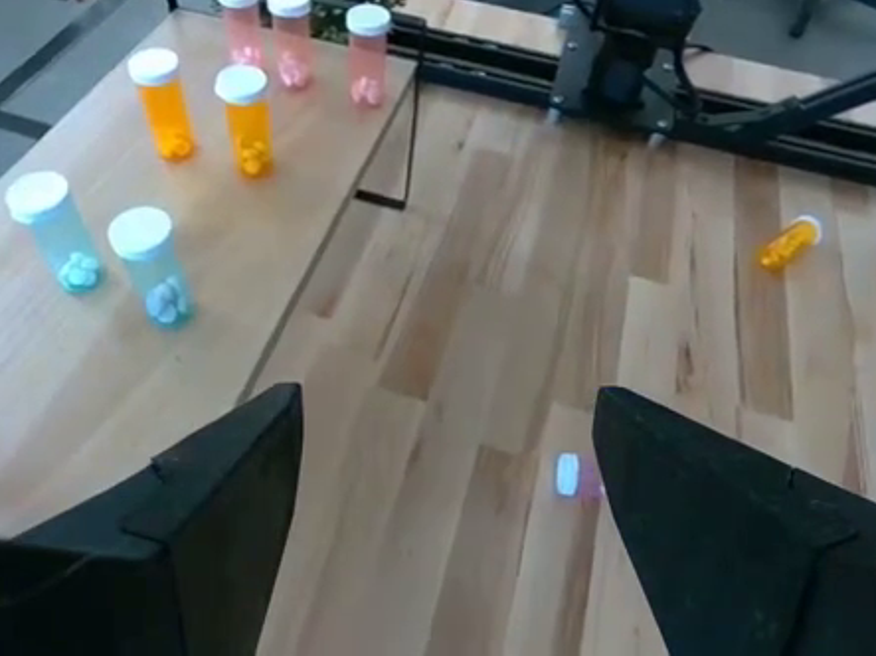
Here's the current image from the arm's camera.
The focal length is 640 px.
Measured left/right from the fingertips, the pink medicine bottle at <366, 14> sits 3.4 centimetres left.
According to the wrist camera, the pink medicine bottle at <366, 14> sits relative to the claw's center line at 8.9 centimetres up.
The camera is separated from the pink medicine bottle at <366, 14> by 39.1 centimetres.
